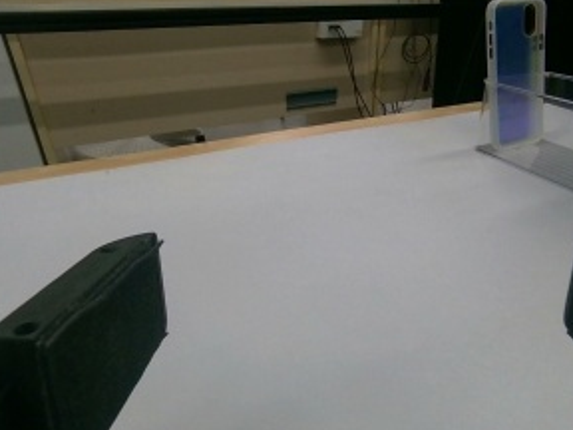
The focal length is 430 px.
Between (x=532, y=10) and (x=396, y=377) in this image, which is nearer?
(x=396, y=377)

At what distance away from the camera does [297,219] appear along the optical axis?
0.328 meters

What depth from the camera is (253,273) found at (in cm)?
27.0

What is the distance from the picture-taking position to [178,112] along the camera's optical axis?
4.838 feet

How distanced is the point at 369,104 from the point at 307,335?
1634 millimetres

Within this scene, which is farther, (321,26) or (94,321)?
(321,26)

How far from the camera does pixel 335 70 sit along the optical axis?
1622 mm

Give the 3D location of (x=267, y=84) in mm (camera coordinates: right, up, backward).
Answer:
(-64, 461, -1548)

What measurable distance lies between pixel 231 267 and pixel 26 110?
127.6 centimetres

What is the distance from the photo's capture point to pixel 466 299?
23.9cm

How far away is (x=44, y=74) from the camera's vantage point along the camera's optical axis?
1.282 meters

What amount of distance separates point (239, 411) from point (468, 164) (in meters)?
0.335

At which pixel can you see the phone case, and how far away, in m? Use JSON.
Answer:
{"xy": [516, 72], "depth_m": 0.430}

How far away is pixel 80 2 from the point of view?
1.228 meters

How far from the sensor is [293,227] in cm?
31.8

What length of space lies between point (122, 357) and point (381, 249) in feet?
0.755

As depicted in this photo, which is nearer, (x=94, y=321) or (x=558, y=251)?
(x=94, y=321)

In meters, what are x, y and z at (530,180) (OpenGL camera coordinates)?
(0.225, 0.032, -0.381)
